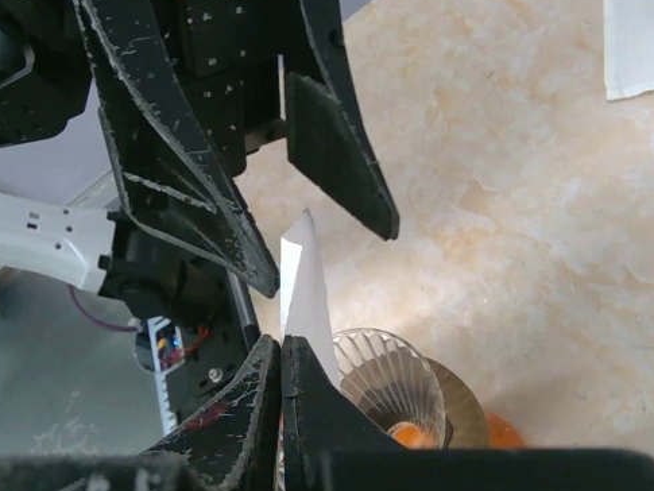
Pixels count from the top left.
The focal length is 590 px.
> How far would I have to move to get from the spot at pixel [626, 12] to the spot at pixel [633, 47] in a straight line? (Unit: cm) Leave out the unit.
4
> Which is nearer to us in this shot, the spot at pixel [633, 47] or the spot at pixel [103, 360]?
spot at pixel [633, 47]
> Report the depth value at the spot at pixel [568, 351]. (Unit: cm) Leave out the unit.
43
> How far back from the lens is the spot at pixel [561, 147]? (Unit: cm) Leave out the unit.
50
